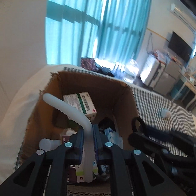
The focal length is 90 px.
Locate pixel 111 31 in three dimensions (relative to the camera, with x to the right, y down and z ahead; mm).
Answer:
(314, -1353, 1518)

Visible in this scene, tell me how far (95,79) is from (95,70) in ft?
4.59

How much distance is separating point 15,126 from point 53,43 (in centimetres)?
61.2

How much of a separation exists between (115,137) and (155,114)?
0.28m

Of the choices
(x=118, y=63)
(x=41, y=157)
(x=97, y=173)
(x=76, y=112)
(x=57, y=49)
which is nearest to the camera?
(x=41, y=157)

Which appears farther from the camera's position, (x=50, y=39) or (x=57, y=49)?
(x=57, y=49)

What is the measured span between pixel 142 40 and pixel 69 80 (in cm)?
190.6

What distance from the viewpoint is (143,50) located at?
157.5cm

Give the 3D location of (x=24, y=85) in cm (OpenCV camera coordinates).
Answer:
(-34.8, -6.9, 33.8)

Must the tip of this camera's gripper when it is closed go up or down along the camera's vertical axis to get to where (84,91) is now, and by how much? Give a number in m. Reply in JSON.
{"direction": "up", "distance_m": 0.060}

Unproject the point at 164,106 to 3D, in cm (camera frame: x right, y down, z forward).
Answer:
(40.9, 4.5, 45.8)

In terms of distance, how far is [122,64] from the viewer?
170.6 cm

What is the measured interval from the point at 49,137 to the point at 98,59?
201.0 cm

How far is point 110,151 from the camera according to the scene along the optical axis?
0.218ft

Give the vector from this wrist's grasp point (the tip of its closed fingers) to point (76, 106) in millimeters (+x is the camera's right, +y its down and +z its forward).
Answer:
(-41, -21, 107)

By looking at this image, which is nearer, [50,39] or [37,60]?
[37,60]

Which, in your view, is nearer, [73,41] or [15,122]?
[15,122]

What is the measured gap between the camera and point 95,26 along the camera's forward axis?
1316 millimetres

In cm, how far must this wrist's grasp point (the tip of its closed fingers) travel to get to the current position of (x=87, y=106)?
11.8

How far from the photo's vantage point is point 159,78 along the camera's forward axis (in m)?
1.49

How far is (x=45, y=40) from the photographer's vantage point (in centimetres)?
36.6

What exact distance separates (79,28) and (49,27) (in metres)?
0.45

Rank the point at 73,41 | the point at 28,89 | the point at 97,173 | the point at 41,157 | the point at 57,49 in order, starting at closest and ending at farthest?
the point at 41,157, the point at 97,173, the point at 28,89, the point at 57,49, the point at 73,41

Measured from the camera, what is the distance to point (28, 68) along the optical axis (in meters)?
0.34

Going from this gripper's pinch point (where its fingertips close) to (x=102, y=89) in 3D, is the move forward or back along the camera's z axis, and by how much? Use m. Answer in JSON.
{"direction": "forward", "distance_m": 0.141}

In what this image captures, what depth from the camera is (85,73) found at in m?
0.24

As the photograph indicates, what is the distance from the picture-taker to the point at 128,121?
9.95 inches
